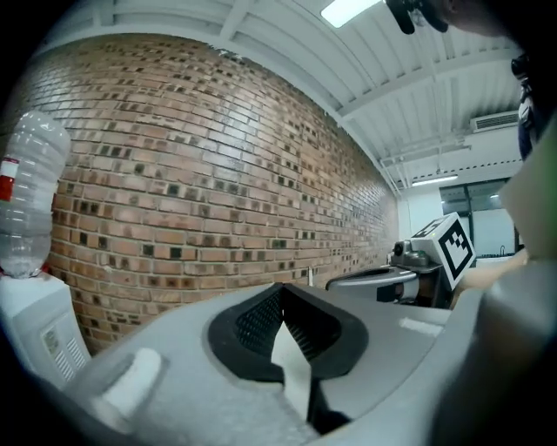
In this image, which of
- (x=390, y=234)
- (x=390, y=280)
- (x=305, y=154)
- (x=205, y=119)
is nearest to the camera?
(x=390, y=280)

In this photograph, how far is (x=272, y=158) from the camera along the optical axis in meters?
0.70

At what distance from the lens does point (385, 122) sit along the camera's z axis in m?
1.41

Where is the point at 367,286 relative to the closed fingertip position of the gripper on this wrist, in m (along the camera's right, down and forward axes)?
(0.083, 0.015, 0.002)

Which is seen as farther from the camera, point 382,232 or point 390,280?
point 382,232

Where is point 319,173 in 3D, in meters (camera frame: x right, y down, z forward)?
(0.303, -0.347, 0.937)

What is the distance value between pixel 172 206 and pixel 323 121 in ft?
4.55

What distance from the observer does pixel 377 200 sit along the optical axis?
1.77 metres

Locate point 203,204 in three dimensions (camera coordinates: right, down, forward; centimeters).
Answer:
(-30.9, -6.3, 48.8)

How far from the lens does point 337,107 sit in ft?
4.66

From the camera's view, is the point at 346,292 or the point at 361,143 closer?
the point at 346,292

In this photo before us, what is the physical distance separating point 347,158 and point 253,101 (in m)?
1.09

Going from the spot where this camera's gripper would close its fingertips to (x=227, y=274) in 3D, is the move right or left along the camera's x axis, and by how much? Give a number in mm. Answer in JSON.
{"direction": "left", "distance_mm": 234}

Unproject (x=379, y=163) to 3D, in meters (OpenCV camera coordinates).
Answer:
(1.923, -1.083, 2.045)

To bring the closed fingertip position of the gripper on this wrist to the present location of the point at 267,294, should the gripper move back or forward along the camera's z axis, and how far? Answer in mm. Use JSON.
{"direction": "back", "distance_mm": 25}

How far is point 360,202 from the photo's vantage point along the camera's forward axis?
1.35m

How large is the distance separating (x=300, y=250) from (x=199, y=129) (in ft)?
2.72

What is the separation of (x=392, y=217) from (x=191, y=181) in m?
3.59

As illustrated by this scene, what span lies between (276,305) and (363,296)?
9.4cm

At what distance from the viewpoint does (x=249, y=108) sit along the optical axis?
24.59 inches

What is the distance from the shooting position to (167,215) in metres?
0.41

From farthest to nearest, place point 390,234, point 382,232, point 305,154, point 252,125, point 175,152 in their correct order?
1. point 390,234
2. point 382,232
3. point 305,154
4. point 252,125
5. point 175,152

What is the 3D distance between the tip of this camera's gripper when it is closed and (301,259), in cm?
70.0

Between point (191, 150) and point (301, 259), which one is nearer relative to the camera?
point (191, 150)

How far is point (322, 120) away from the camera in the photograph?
1.06 meters

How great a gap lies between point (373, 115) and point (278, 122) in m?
1.78

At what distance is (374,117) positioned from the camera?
139.5 centimetres
